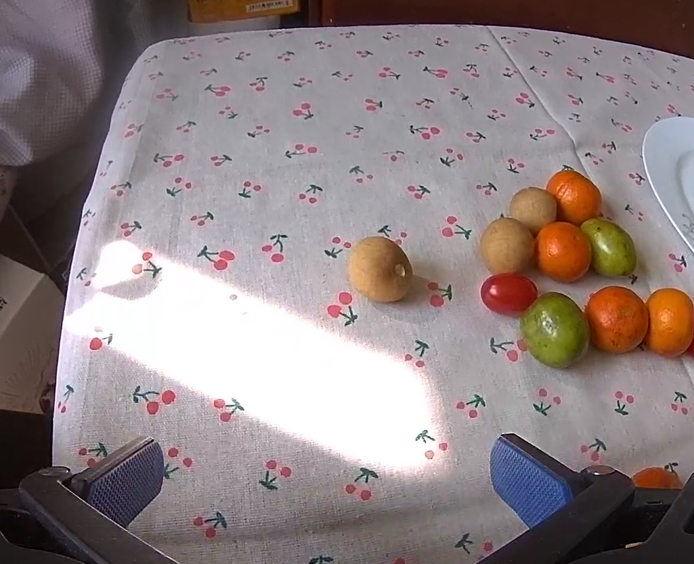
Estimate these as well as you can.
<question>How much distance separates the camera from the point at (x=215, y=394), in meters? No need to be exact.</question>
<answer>0.20 meters from the camera.</answer>
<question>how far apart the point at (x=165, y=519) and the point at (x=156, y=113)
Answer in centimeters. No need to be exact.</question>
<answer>Just about 25 centimeters.</answer>
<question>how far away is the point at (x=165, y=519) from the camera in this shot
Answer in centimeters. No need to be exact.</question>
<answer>Maybe 16 centimeters.</answer>
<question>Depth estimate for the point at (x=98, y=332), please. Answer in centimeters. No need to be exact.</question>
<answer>I'd estimate 21 centimeters.</answer>
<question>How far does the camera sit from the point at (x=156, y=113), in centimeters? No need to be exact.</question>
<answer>Depth: 30 centimeters.</answer>
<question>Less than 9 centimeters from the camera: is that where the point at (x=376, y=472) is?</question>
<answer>no</answer>
